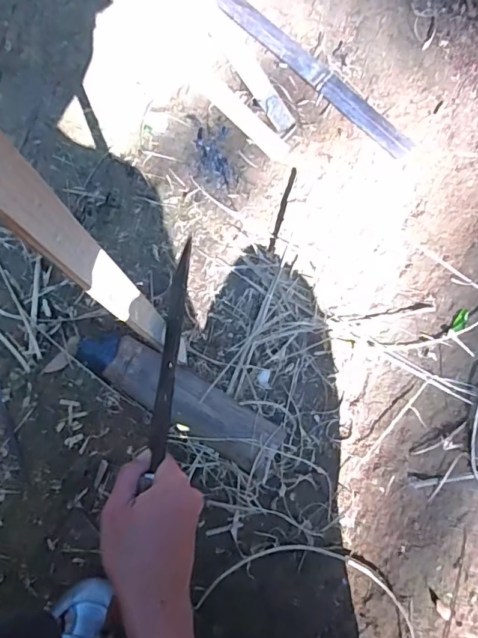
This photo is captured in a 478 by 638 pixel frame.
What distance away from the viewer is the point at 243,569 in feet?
1.793

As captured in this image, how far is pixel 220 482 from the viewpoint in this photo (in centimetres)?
57.2

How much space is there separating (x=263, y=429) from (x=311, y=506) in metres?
0.111

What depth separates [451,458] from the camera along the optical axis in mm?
583

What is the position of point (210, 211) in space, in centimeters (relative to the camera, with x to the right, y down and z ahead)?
(-3.9, -14.6, 66.0)

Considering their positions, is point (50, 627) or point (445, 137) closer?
point (50, 627)

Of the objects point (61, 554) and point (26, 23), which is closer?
point (61, 554)

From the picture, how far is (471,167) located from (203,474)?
0.557 m

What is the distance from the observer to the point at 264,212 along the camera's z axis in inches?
26.22

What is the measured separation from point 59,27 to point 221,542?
75.1 cm

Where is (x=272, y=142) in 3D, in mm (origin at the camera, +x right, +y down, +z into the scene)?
(48, -250, 686)

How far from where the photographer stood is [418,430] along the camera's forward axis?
0.596 meters

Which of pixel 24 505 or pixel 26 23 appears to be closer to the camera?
pixel 24 505

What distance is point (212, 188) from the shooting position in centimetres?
67.0

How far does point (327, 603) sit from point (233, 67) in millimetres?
725

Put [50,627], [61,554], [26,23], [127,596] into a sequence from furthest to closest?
[26,23] > [61,554] > [50,627] > [127,596]

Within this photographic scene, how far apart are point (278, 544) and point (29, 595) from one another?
287 millimetres

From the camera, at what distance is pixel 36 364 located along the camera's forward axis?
0.604m

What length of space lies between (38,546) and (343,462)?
37.1 centimetres

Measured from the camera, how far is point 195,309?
2.053 ft

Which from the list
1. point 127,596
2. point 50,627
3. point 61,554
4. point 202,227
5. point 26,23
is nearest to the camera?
point 127,596

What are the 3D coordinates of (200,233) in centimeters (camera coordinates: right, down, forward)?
(-5.1, -11.4, 65.0)

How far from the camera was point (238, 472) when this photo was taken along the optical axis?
578mm
